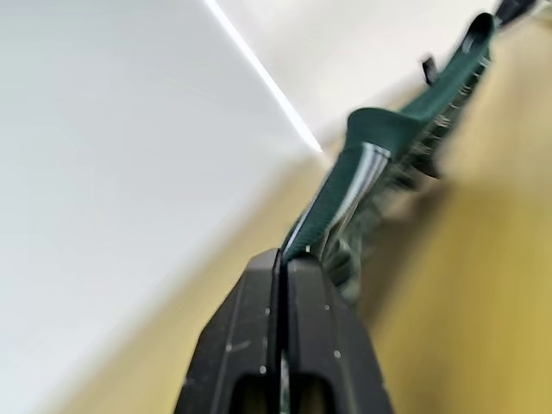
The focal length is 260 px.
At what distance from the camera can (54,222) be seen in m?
0.537

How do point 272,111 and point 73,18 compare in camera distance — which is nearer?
point 73,18

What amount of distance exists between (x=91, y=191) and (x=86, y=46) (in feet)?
1.135

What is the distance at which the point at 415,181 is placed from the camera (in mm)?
202

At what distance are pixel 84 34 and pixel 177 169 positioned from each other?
0.362 metres

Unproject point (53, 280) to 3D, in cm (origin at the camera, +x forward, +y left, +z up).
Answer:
(52.1, 45.3, -11.2)

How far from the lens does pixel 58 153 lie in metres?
0.550

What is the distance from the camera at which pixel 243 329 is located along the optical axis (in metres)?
0.062

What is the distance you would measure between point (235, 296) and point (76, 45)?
813mm

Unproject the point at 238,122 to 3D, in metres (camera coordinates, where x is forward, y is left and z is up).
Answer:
(0.822, 0.129, 0.321)

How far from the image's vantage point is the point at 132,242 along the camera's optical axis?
0.619 meters

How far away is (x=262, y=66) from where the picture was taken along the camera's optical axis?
35.39 inches

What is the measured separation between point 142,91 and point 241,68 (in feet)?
1.083

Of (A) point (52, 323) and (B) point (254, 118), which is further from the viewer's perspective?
(B) point (254, 118)

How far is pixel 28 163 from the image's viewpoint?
0.515 meters

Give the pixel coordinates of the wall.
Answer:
[112,156]

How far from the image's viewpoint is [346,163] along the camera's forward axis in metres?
0.110

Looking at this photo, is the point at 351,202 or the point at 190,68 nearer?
the point at 351,202
